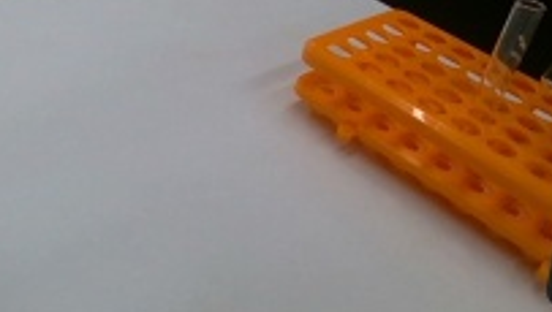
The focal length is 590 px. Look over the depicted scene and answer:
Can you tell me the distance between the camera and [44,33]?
1.302 feet

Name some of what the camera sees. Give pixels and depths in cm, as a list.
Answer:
- orange rack (444, 131): 34.1 cm

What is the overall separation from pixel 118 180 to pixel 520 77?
27.9cm

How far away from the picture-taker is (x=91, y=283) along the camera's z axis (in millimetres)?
249

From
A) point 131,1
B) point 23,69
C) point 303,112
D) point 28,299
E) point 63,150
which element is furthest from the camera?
point 131,1

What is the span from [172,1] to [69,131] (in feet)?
0.664

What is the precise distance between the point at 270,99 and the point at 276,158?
66 mm

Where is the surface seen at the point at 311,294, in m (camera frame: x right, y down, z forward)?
(0.016, 0.066, 0.283)

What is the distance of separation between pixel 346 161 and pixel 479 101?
0.087 meters

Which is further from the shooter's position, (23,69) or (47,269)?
(23,69)

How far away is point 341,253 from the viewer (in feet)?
1.015

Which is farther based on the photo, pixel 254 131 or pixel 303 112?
pixel 303 112

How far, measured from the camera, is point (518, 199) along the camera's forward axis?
332 millimetres

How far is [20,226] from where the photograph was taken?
261mm

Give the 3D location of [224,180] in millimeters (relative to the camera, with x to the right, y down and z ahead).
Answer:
(-30, 14, 330)

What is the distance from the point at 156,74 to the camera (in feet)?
1.297

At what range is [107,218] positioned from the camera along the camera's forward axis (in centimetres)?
28.1

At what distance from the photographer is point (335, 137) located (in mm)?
394
